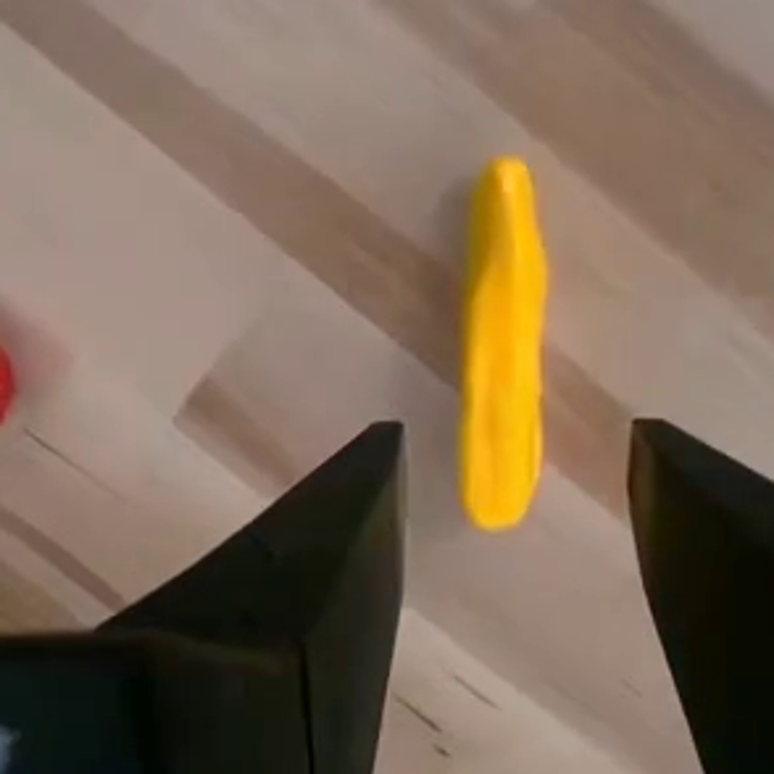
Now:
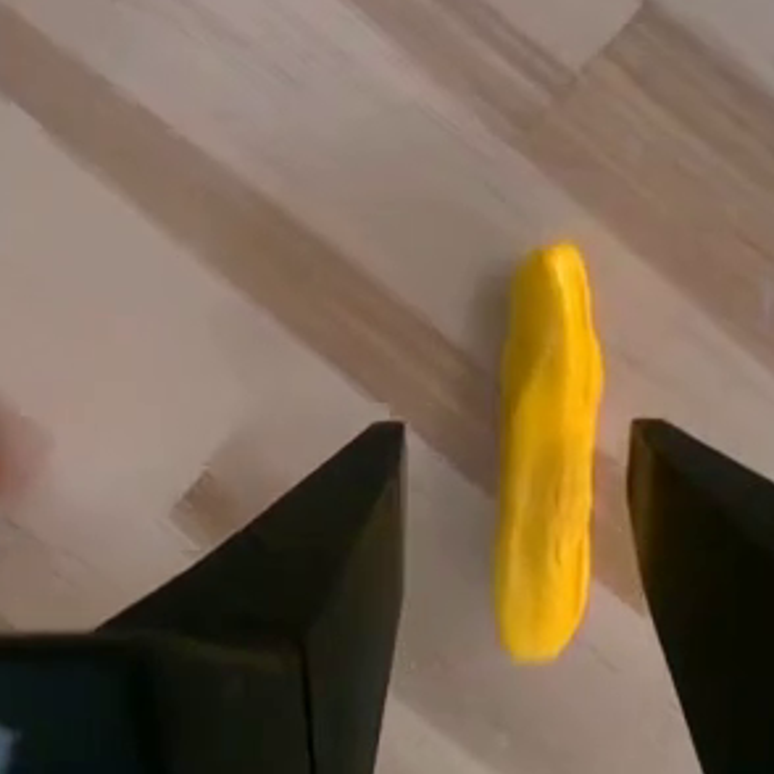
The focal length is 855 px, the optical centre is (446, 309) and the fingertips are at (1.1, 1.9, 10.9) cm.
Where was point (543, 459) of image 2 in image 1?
[497, 352]
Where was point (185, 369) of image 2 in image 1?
[188, 285]
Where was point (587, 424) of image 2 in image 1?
[535, 319]
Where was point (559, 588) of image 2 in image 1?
[514, 462]
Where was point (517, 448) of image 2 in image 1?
[474, 343]
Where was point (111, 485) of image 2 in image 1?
[123, 390]
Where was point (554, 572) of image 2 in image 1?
[509, 448]
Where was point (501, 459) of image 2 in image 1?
[461, 353]
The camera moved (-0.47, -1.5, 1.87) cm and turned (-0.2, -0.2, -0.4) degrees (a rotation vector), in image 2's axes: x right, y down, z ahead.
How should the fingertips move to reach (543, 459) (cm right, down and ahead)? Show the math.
Same point in image 1: (497, 352)
Lens distortion: small
Corrected for the turn = (497, 352) rotated by (0.2, 0.2, 0.4) degrees = (500, 349)
Disparity in y = 349 - 459 = -110 px
Pixels from centre = 349 - 309 = 40 px
Depth = (focal length · move down - pixels from centre · move ahead) / disparity = (855 · (-1.5) - 40 · 1.87) / (-110) = (-1282.5 - 74.8) / (-110) = -1357.3 / (-110) = 12.3 cm
Right of the camera = (x - centre x) · depth / focal length = (543 - 446) · 12.3 / 855 = 1.4 cm
Down from the camera = (y - centre y) · depth / focal length = (459 - 309) · 12.3 / 855 = 2.2 cm
From the fingertips = (right, down, depth) - fingertips = (1.4, 2.2, 12.3) - (1.1, 1.9, 10.9) = (0.3, 0.3, 1.4) cm
Is that point where the fingertips would close? maybe
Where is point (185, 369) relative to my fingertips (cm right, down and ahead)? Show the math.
Same point in image 1: (188, 285)
Lens distortion: small
Corrected for the turn = (188, 285) rotated by (0.2, 0.2, 0.4) degrees = (191, 280)
Disparity in y = 280 - 369 = -89 px
Pixels from centre = 280 - 309 = -29 px
Depth = (focal length · move down - pixels from centre · move ahead) / disparity = (855 · (-1.5) - (-29) · 1.87) / (-89) = (-1282.5 - (-54.23)) / (-89) = -1228.27 / (-89) = 13.8 cm
Right of the camera = (x - centre x) · depth / focal length = (185 - 446) · 13.8 / 855 = -4.2 cm
Down from the camera = (y - centre y) · depth / focal length = (369 - 309) · 13.8 / 855 = 1.0 cm
From the fingertips = (right, down, depth) - fingertips = (-4.2, 1.0, 13.8) - (1.1, 1.9, 10.9) = (-5.3, -0.9, 2.9) cm
Is that point where the fingertips would close? no
